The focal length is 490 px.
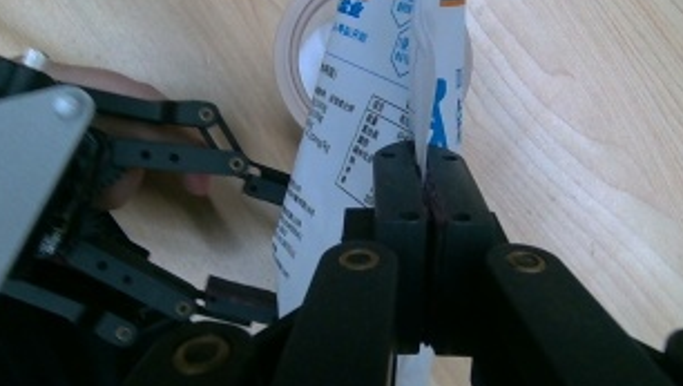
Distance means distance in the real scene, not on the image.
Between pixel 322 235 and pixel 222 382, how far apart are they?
0.095 m

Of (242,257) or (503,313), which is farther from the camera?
(242,257)

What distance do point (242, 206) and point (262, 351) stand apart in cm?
22.5

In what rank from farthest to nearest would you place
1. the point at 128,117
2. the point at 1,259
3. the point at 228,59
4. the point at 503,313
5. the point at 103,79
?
the point at 228,59 > the point at 103,79 > the point at 128,117 > the point at 1,259 > the point at 503,313

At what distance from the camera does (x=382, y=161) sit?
0.356 feet

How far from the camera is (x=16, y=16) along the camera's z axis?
27.9cm

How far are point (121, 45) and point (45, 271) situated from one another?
5.92 inches

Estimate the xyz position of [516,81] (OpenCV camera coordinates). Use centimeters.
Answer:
(10.6, -6.7, 28.2)

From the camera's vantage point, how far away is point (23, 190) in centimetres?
13.5

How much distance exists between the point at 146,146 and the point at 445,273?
13.7cm

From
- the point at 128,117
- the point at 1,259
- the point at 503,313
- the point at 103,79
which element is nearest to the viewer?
the point at 503,313

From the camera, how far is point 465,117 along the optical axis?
283mm

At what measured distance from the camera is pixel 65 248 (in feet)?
0.581

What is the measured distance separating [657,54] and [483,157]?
12.8cm

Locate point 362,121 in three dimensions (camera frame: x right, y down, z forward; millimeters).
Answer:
(6, -20, 135)

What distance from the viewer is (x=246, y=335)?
63mm

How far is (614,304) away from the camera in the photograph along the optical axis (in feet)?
0.951

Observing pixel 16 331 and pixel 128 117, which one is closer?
pixel 128 117

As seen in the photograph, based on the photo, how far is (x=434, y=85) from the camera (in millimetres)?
105

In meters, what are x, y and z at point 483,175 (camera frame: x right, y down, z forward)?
(0.085, -0.011, 0.285)

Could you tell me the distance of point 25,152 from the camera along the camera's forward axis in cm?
13.4

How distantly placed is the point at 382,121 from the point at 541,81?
19.3 cm

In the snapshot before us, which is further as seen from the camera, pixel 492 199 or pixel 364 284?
pixel 492 199
